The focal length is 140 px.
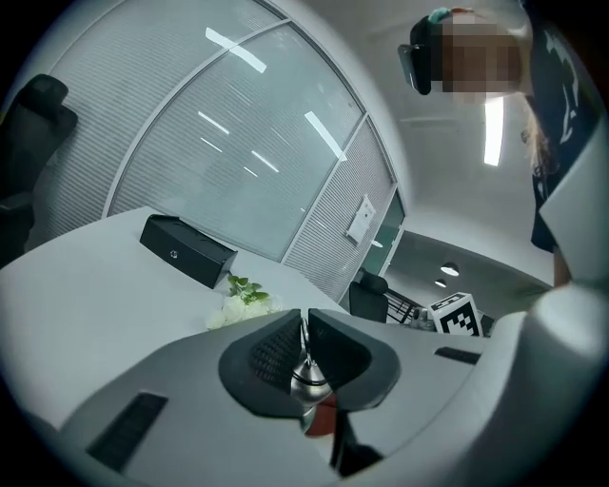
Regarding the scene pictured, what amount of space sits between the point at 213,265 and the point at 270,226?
2.082ft

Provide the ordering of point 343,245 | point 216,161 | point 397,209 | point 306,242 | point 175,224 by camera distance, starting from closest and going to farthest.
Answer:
point 175,224
point 216,161
point 306,242
point 343,245
point 397,209

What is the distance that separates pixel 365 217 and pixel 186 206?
1.57 metres

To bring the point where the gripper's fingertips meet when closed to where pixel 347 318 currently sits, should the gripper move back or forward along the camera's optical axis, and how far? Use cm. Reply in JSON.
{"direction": "back", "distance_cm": 2.1}

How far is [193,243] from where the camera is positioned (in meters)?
0.32

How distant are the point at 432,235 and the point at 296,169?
2.67 metres

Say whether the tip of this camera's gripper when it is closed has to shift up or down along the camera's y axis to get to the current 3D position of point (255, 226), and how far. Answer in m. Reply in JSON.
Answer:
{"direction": "up", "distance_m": 0.137}

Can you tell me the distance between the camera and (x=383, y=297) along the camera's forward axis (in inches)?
43.01

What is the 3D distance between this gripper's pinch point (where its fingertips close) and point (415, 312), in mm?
206

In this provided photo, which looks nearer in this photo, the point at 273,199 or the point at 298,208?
the point at 273,199

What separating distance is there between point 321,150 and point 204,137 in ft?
2.52

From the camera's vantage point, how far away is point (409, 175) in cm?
206.1

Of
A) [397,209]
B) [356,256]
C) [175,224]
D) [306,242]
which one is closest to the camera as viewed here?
[175,224]

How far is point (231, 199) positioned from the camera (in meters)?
0.73

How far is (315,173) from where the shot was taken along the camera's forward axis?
3.260ft

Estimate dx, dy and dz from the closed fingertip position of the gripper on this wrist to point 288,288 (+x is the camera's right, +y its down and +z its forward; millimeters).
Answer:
(-72, 158, 497)

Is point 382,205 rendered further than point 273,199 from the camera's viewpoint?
Yes

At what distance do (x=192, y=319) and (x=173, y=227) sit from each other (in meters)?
0.27

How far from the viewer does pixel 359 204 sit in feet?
4.63

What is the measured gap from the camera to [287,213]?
38.00 inches

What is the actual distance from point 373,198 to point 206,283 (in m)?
1.74

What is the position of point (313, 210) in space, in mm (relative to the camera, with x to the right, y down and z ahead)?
(76, -222, 1060)

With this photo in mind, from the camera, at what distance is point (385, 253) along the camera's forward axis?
2325 millimetres

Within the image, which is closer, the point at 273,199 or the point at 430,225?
the point at 273,199

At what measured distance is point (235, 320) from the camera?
18.6 centimetres

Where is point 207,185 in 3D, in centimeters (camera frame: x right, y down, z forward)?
(-49.2, -28.6, 63.6)

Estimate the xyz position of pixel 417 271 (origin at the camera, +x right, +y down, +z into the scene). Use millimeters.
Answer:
(2296, 633, 2430)
